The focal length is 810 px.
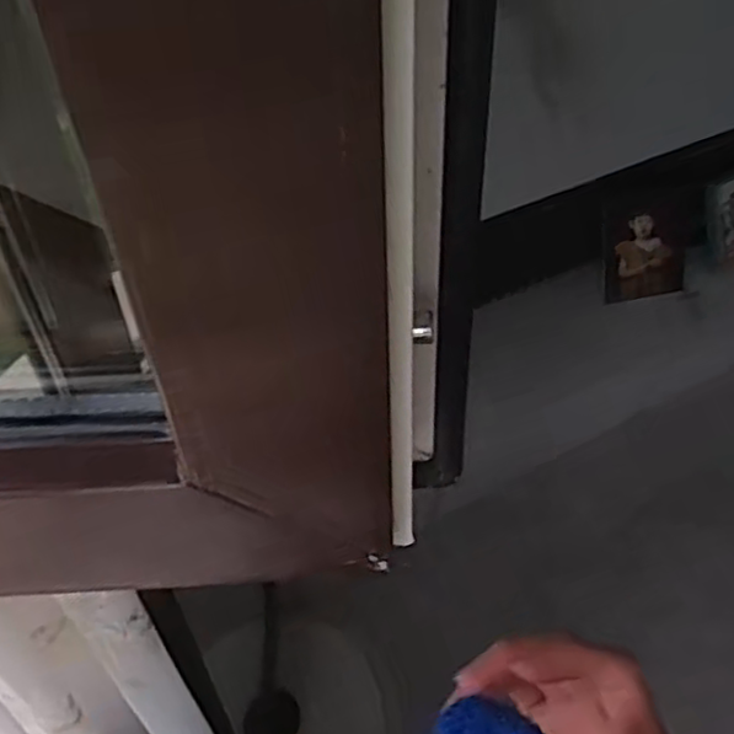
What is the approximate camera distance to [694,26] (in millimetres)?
1337

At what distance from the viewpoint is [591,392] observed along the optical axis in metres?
1.936

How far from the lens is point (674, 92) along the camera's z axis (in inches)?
56.86

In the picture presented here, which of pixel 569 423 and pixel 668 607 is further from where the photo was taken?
pixel 569 423

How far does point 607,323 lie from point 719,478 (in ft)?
1.998

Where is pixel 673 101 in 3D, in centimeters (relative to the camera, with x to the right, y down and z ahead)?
(57.7, -50.1, 146.7)

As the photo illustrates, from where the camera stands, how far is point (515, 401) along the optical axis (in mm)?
2094

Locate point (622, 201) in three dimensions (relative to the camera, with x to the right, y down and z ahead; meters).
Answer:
(0.529, -0.344, 1.628)

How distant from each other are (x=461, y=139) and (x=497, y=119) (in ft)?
4.847

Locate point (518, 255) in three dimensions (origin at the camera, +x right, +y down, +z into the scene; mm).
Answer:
(349, -258, 1835)

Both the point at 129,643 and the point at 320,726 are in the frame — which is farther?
the point at 320,726

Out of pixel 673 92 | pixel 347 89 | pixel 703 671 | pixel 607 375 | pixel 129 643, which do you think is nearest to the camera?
pixel 347 89

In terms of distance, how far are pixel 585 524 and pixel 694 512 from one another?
0.983ft

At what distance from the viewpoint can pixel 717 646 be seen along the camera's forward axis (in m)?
1.276

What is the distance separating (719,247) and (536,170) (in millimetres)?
536

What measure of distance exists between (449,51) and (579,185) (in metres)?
1.522

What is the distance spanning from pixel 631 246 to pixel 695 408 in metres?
0.544

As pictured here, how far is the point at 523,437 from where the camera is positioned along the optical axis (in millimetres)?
2136

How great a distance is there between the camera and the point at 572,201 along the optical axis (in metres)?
1.667

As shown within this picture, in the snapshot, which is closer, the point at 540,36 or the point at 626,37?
the point at 540,36

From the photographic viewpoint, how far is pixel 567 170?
1.594 meters

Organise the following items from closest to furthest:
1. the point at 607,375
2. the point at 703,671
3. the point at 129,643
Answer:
the point at 129,643, the point at 703,671, the point at 607,375

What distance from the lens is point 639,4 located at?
1442 mm
